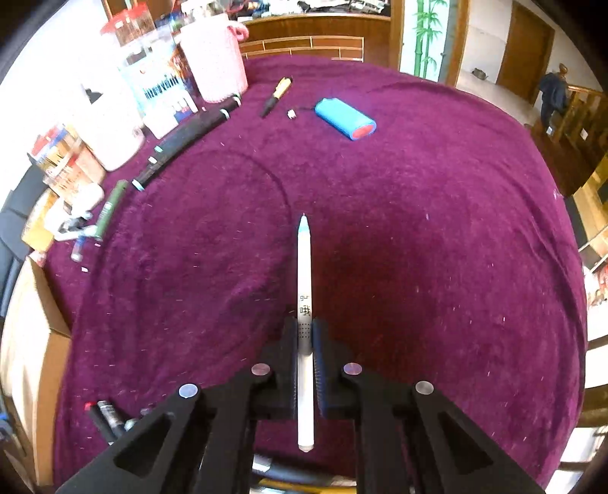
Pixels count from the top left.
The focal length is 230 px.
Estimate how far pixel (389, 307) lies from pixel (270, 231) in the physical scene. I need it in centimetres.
9.8 cm
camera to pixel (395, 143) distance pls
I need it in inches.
8.0 in
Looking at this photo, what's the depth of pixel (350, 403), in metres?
0.069 m
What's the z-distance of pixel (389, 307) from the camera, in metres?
0.138 m
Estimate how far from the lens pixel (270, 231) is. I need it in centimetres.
17.0 cm
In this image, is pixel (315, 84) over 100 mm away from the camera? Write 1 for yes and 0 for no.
1
